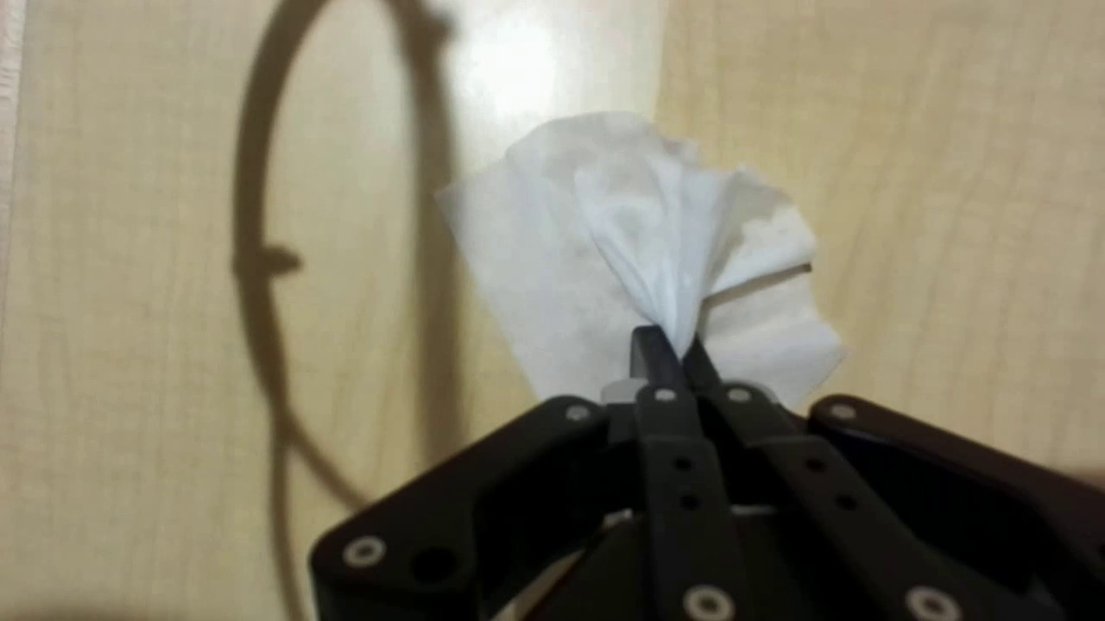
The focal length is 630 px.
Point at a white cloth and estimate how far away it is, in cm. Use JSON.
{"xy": [552, 267], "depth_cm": 17.2}
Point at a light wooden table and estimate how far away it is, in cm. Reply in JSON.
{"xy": [967, 216], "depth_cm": 16.5}
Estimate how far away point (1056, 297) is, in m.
0.164
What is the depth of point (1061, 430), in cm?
16.5
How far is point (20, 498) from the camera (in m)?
0.197
